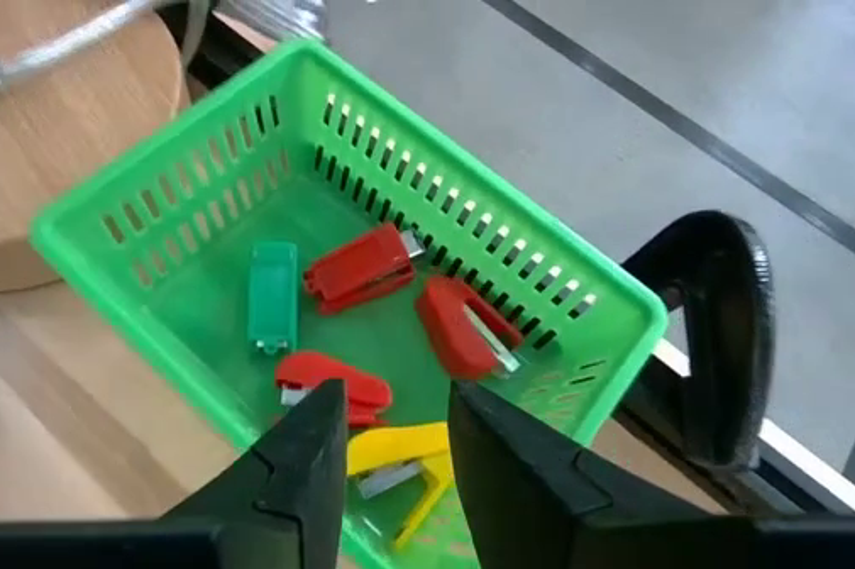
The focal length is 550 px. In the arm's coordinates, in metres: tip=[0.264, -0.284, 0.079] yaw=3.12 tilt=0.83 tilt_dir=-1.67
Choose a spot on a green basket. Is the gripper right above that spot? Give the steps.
Green basket: at (154, 193)
Spot straight below the gripper: (364, 465)
Offset right in the picture: about -0.069 m
Offset up in the picture: about 0.077 m
Picture right, in the arm's axes = (cos(yaw), sin(yaw)) = (cos(3.12), sin(3.12)) = (-1.000, 0.022)
Picture up, in the arm's axes = (-sin(yaw), cos(yaw)) = (-0.022, -1.000)
Move = offset right * picture right + offset up * picture up = -0.069 * (-1.000, 0.022) + 0.077 * (-0.022, -1.000) = (0.067, -0.079) m
Target = tip + move = (0.264, -0.284) + (0.067, -0.079) = (0.331, -0.363) m
Distance to move = sqrt(0.067^2 + (-0.079)^2) = 0.104 m
Lined up (within 0.02 m)? 0.104 >= 0.02, so no
